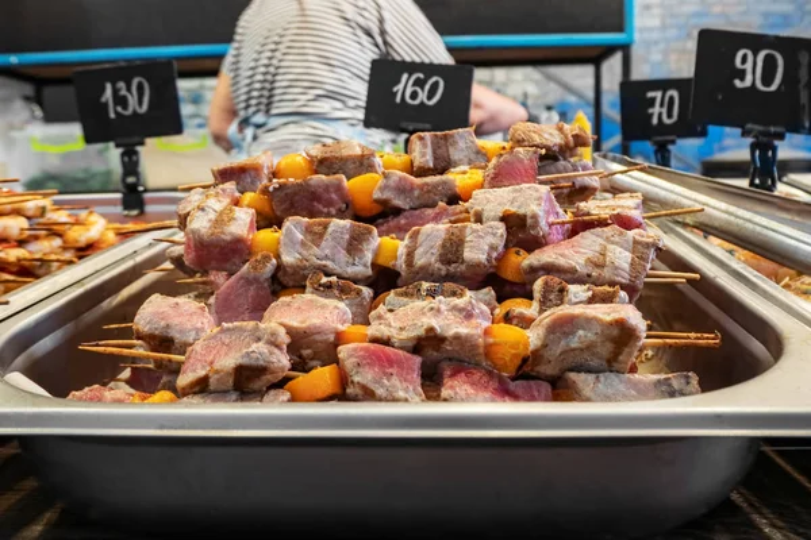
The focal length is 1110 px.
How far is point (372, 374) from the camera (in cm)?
45.2
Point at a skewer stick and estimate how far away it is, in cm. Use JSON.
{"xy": [134, 354], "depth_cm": 49.4}
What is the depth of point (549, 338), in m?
0.457
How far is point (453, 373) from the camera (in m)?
0.464
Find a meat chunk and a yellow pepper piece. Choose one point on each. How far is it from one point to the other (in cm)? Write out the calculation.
Meat chunk: pixel (627, 386), depth ≈ 45.6 cm
Yellow pepper piece: pixel (316, 385), depth ≈ 46.4 cm
Gap across the image ≈ 12.8 cm
Depth gap = 46.4 - 45.6 = 0.8 cm
Distance = √(gap across the image² + depth gap²) = √(12.8² + 0.8²) = 12.8 cm
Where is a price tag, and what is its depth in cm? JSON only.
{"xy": [418, 96], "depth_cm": 84.4}
